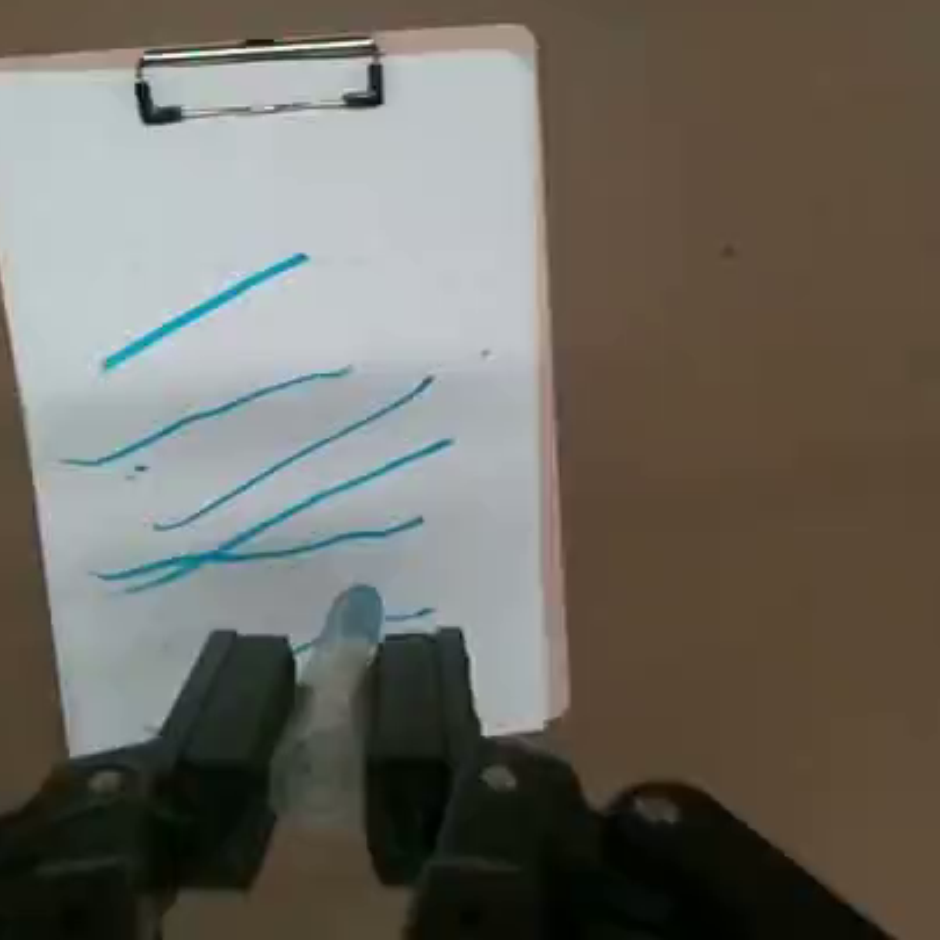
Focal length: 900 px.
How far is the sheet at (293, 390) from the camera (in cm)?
37.4
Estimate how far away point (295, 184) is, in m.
0.36
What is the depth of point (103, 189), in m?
0.35
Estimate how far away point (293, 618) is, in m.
0.39
